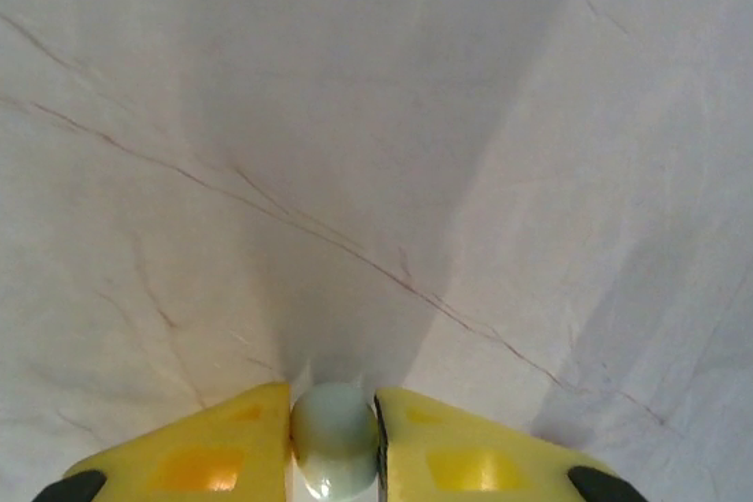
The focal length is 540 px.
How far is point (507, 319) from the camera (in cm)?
10.5
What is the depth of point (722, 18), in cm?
9.2
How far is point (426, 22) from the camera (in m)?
0.075
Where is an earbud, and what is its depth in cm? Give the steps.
Location: (334, 439)
Opposite edges: (334, 383), (334, 501)
Size in pixels = 501 - 383 = 118 px
Actual size ≈ 1.8 cm
Depth = focal length · actual size / size in pixels = 540 · 1.8 / 118 = 8.2 cm
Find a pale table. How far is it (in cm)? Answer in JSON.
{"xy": [305, 86], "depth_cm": 7.4}
